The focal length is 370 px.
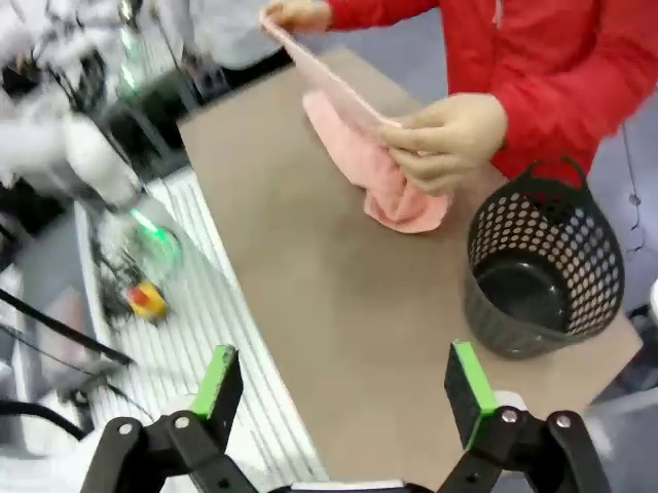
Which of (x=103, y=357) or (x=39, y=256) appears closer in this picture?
(x=103, y=357)

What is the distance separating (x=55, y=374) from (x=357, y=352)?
0.833m

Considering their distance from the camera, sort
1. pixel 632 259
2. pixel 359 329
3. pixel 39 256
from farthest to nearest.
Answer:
pixel 632 259 → pixel 39 256 → pixel 359 329

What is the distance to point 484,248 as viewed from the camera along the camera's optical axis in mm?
591

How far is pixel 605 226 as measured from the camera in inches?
17.41

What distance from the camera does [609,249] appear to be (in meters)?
0.441

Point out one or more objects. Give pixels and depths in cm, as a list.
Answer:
- basket (544, 267): 60.6 cm
- towel (359, 155): 76.8 cm

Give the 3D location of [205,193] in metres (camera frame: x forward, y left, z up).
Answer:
(0.869, 0.307, 0.147)

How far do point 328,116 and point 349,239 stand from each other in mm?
345

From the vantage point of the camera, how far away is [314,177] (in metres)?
0.826

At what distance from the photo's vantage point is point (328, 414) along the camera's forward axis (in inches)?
22.78

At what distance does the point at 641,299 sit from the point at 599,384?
1350mm

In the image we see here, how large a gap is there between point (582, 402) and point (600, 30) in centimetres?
60.4

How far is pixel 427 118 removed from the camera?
0.383m

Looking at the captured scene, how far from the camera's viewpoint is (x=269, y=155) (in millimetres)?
889

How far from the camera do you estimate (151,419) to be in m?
0.746

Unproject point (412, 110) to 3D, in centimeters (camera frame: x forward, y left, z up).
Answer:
(88.2, -20.9, 36.4)

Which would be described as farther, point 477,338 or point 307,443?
point 307,443
